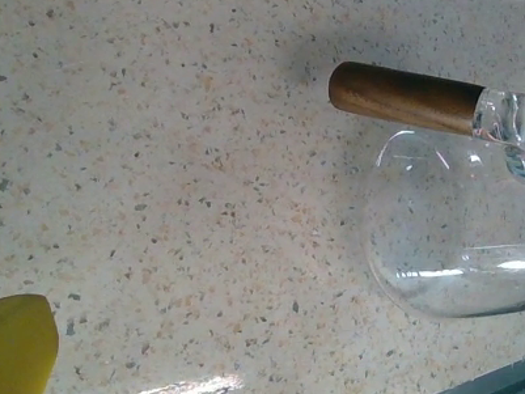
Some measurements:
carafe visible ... Y
